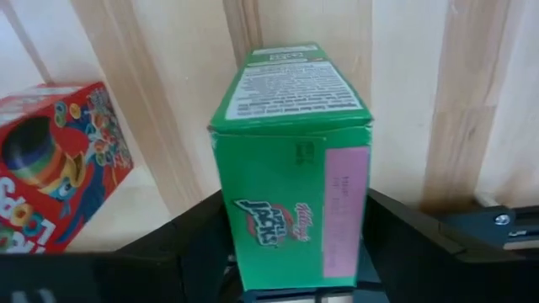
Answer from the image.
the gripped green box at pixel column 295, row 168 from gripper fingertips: 3.6 centimetres
